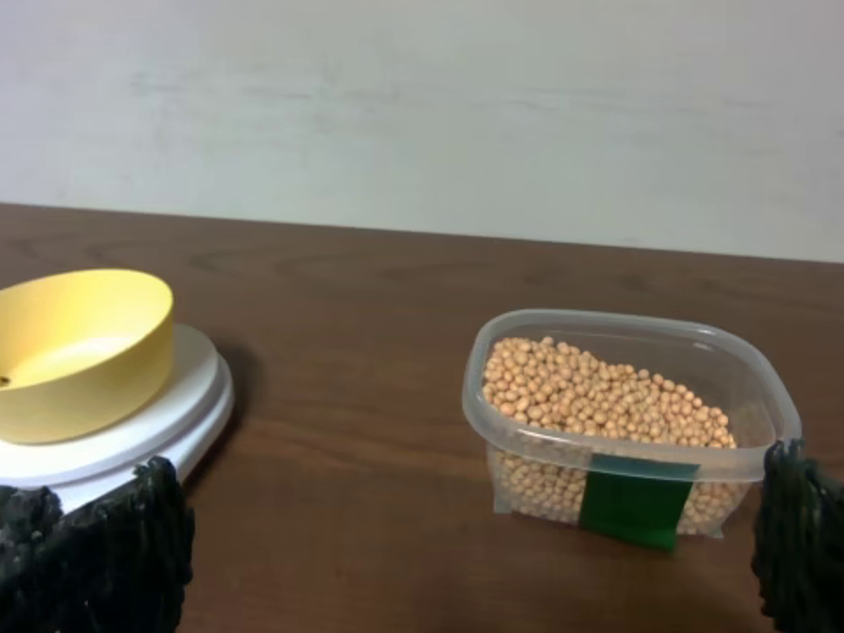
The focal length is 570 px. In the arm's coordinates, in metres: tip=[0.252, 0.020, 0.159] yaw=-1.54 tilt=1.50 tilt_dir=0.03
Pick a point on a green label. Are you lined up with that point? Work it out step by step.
Green label: at (639, 502)
Where the gripper would land if it went straight down: below the picture
Gap right in the picture ≈ 0.081 m
Gap up in the picture ≈ 0.124 m
Picture right, in the arm's axes = (cos(yaw), sin(yaw)) = (cos(-1.54), sin(-1.54)) = (0.031, -1.000)
Picture up, in the arm's axes = (-sin(yaw), cos(yaw)) = (1.000, 0.031)
Move = gap right × picture right + gap up × picture up = 0.081 × (0.031, -1.000) + 0.124 × (1.000, 0.031) = (0.127, -0.077) m
Goal = tip + move = (0.252, 0.020) + (0.127, -0.077) = (0.379, -0.057) m
Distance to move = √(0.127² + (-0.077)²) = 0.149 m
Lined up (within 0.02 m)? 0.149 ≥ 0.02, so no
